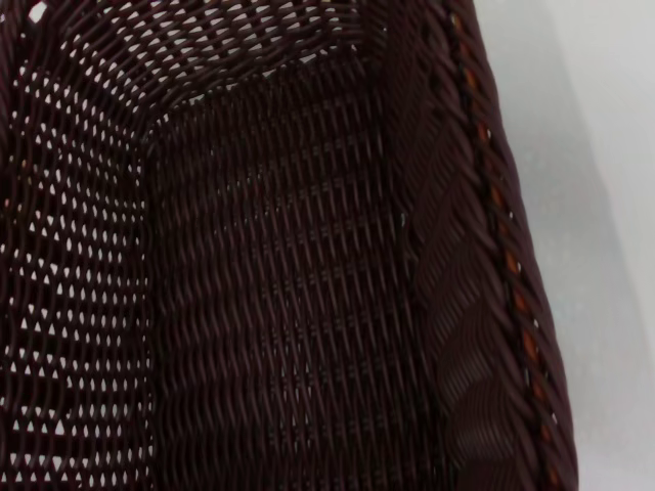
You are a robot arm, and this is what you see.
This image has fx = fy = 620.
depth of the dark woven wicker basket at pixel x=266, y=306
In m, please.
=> 0.296 m
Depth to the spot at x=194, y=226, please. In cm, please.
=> 32.5 cm
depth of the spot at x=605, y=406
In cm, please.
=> 23.7 cm
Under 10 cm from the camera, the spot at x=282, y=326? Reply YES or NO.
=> NO
